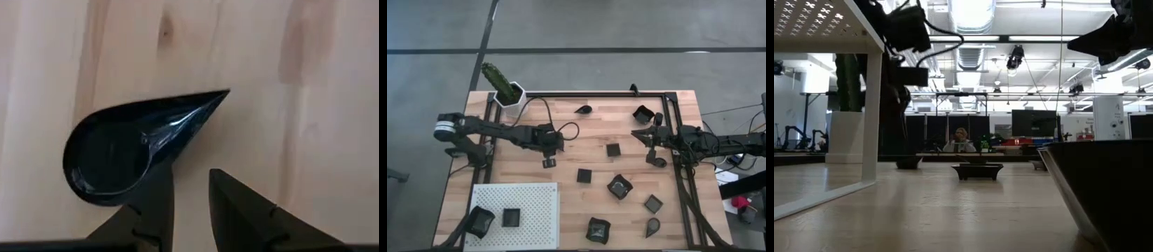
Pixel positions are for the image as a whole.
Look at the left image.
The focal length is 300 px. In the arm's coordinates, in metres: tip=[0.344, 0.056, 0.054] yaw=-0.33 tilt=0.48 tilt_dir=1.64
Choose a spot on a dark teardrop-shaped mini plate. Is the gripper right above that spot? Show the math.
Dark teardrop-shaped mini plate: at (131, 148)
Spot straight below the gripper: (204, 173)
Gap right in the image: about -0.034 m
Gap up in the image: about 0.013 m
Image right, in the arm's axes = (cos(yaw), sin(yaw)) = (cos(-0.33), sin(-0.33)) = (0.946, -0.324)
Image up, in the arm's axes = (-sin(yaw), cos(yaw)) = (0.324, 0.946)
Move = gap right * image right + gap up * image up = -0.034 * (0.946, -0.324) + 0.013 * (0.324, 0.946) = (-0.028, 0.023) m
Goal = tip + move = (0.344, 0.056) + (-0.028, 0.023) = (0.316, 0.079) m
Length of the move = sqrt((-0.028)^2 + 0.023^2) = 0.036 m
Lined up (within 0.02 m)? 0.036 >= 0.02, so no
